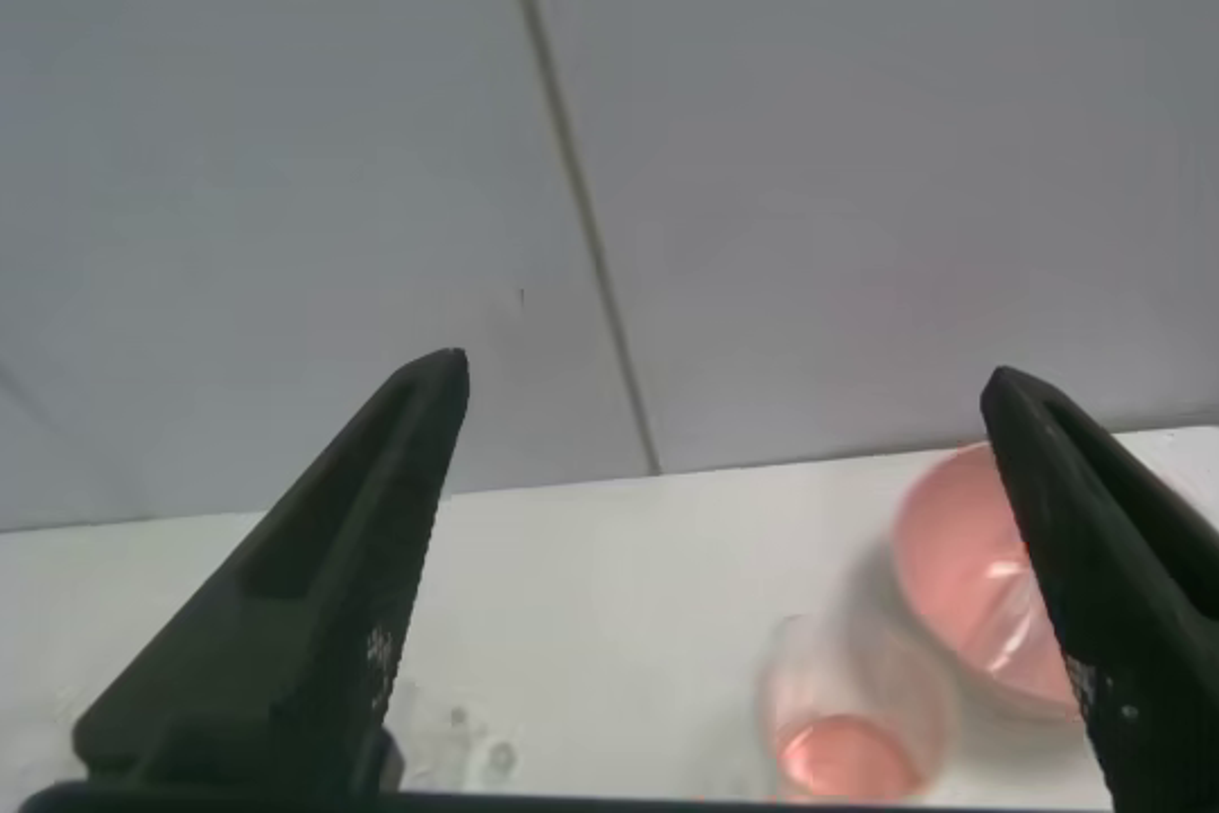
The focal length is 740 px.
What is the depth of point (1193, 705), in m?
0.073
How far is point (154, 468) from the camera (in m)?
0.522
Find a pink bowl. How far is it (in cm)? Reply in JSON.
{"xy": [962, 561], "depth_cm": 39.5}
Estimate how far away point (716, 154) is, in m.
0.355
